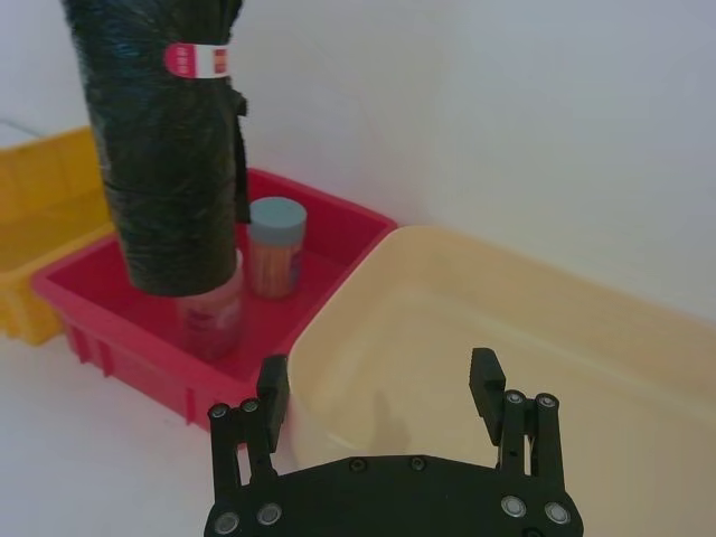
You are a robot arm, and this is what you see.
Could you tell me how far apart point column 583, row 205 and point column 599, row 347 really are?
0.131 metres
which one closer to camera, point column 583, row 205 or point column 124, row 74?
point column 124, row 74
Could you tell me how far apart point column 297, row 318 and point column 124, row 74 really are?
0.271 metres
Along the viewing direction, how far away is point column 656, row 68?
0.292 metres
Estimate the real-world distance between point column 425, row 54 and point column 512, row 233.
0.170 metres
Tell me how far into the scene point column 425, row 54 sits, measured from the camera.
0.353 metres
